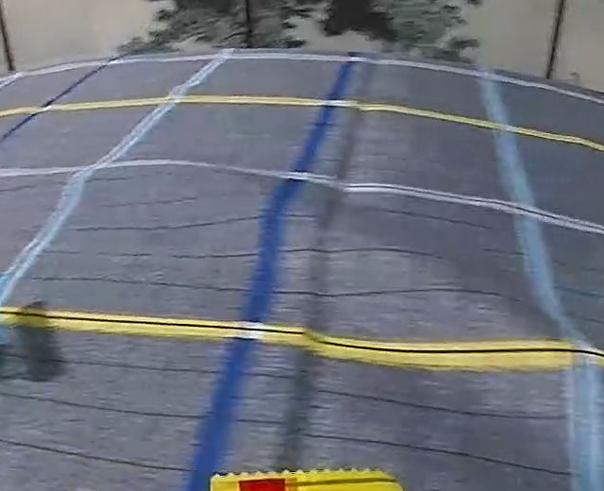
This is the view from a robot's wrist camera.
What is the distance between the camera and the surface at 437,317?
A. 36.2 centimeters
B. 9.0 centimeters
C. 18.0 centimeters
C.
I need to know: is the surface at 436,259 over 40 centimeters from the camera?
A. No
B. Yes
A.
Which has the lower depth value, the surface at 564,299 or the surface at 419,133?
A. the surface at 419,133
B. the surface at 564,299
B.
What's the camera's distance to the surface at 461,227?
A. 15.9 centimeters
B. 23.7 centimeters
B.
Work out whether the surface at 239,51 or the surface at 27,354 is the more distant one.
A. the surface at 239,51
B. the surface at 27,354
A.
